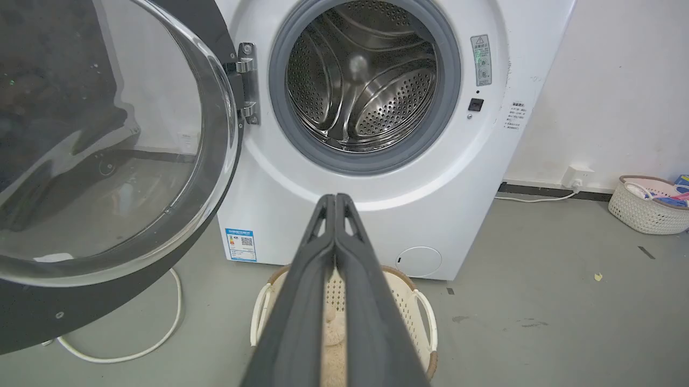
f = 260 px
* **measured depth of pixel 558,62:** 87cm
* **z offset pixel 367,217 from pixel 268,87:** 11cm
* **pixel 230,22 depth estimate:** 41cm
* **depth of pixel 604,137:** 101cm
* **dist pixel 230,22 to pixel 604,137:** 137cm
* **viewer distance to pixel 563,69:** 89cm
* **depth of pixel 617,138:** 100cm
